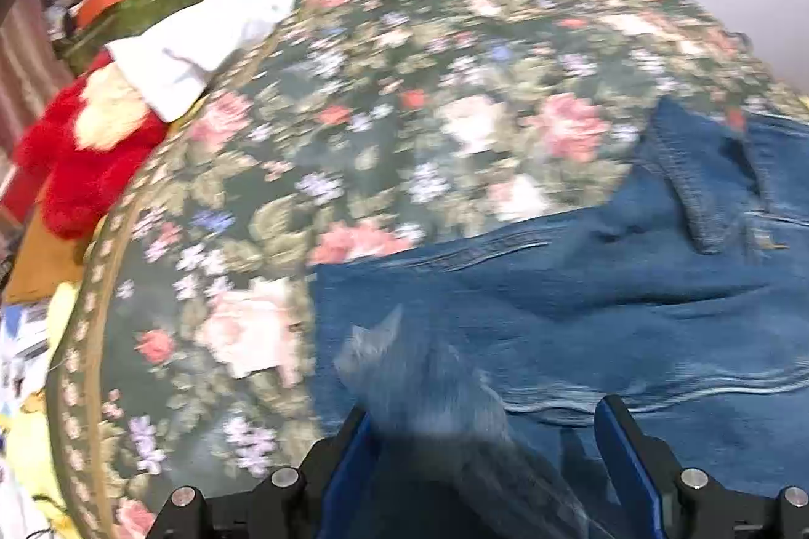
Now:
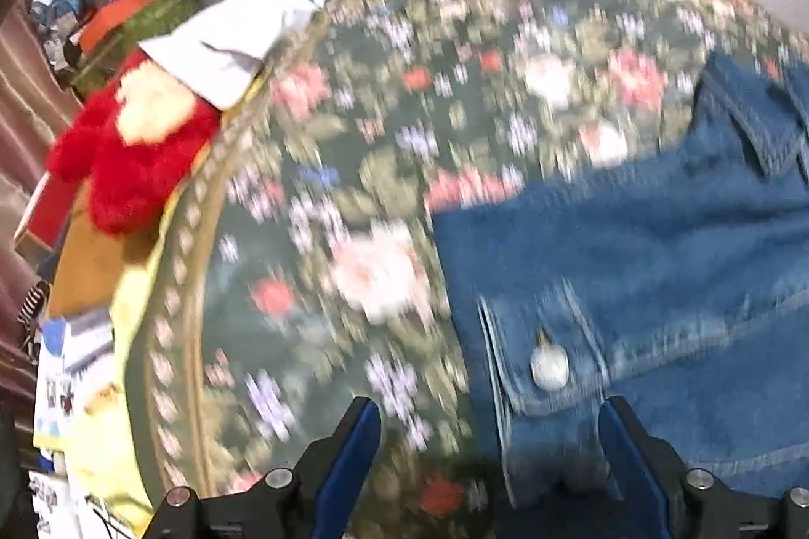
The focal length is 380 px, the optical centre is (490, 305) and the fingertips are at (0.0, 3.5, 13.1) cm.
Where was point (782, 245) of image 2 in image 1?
[700, 335]
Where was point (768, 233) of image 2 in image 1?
[684, 319]
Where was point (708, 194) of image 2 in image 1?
[621, 266]
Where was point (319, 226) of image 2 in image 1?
[203, 275]
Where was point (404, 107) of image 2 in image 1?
[313, 149]
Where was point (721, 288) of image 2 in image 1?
[615, 376]
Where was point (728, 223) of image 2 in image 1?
[640, 301]
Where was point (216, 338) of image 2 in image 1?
[110, 372]
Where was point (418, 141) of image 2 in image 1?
[318, 189]
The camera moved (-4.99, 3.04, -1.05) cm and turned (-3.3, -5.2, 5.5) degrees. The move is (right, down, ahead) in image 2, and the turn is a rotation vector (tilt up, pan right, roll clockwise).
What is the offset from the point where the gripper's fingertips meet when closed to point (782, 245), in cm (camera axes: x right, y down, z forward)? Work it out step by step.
Same point in image 1: (700, 335)
Lens distortion: too large to triangulate
Estimated depth ≈ 17.1 cm
Right of the camera ≈ 17.0 cm
Down from the camera ≈ -3.5 cm
From the fingertips = (right, down, depth) − fingertips = (17.0, -3.5, 17.1) − (0.0, 3.5, 13.1) = (17.0, -7.0, 4.0) cm
Would the fingertips close on that exact spot? no
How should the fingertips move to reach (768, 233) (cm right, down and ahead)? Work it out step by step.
Same point in image 1: (684, 319)
Lens distortion: too large to triangulate
Estimated depth ≈ 17.8 cm
Right of the camera ≈ 16.4 cm
Down from the camera ≈ -4.3 cm
From the fingertips = (right, down, depth) − fingertips = (16.4, -4.3, 17.8) − (0.0, 3.5, 13.1) = (16.4, -7.8, 4.7) cm
Would the fingertips close on that exact spot? no
